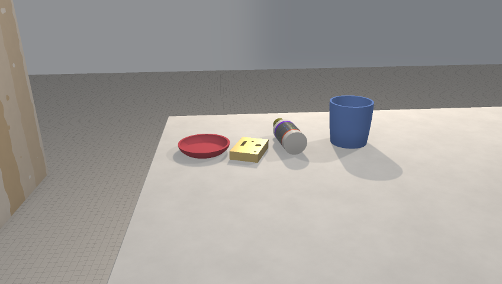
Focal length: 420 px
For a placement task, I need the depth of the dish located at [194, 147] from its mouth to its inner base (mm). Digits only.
14

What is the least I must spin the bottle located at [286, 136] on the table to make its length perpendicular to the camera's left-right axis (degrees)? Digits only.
12

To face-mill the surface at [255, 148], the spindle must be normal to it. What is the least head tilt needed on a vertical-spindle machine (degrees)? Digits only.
5

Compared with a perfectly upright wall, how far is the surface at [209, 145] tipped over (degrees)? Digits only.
90

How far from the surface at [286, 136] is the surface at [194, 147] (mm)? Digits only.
204

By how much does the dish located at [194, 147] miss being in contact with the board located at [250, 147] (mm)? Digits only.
12

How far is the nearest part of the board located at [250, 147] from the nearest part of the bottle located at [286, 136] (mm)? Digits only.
20

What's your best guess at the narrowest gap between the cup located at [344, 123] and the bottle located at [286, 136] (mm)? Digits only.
70

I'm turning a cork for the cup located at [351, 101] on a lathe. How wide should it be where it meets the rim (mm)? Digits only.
86

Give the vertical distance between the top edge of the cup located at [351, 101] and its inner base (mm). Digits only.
91

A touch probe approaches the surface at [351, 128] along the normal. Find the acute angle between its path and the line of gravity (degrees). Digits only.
86

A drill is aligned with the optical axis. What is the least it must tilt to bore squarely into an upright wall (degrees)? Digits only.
22

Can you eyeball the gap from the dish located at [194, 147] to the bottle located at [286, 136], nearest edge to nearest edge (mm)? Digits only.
104

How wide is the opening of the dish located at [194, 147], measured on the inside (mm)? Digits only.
102

